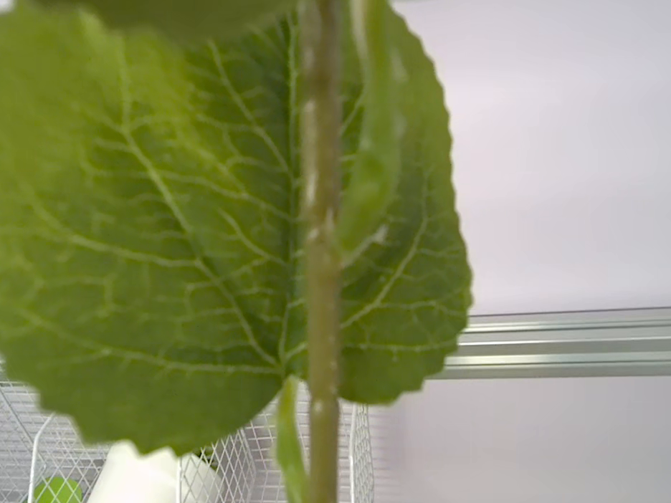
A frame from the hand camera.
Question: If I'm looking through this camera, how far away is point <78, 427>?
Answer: 2.7 in

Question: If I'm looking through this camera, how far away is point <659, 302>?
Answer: 12.5 in

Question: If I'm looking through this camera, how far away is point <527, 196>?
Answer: 12.0 in

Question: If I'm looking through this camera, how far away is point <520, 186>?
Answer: 12.0 in

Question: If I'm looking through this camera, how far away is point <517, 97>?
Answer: 11.3 in

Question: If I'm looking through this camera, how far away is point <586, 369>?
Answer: 12.3 in

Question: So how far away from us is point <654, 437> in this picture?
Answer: 13.7 in

